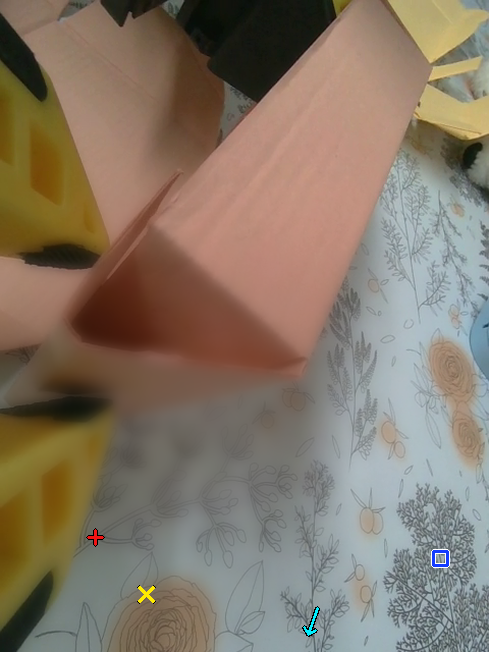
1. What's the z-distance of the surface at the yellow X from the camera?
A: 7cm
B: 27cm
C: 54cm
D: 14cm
D
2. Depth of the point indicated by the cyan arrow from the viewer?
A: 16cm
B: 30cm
A
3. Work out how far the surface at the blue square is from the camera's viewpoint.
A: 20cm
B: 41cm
A
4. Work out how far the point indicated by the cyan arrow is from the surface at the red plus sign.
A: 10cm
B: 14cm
A
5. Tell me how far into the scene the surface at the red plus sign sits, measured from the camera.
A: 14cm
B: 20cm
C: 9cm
A
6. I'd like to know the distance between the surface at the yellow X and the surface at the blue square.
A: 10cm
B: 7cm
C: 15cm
C
